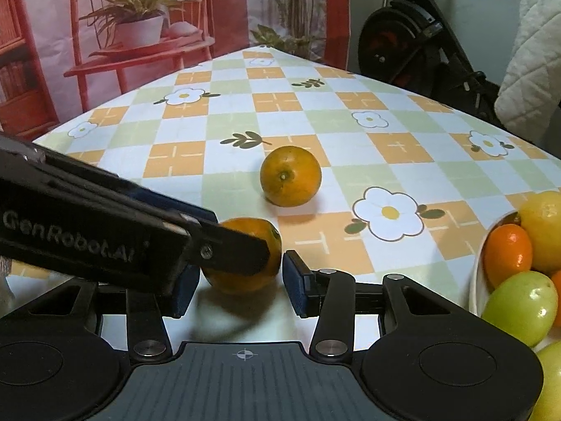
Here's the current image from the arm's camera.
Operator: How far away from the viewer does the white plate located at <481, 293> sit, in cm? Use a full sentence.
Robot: The white plate located at <481, 293> appears at a camera distance of 13.8 centimetres.
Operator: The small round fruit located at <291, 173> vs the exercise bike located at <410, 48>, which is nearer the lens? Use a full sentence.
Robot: For the small round fruit located at <291, 173> versus the exercise bike located at <410, 48>, closer to the camera is the small round fruit.
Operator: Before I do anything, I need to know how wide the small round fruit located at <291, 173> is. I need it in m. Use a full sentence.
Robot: Side to side, the width of the small round fruit located at <291, 173> is about 0.042 metres.
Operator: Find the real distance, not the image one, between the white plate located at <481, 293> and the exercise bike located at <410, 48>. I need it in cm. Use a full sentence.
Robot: Going straight from the white plate located at <481, 293> to the exercise bike located at <410, 48> covers 111.0 centimetres.
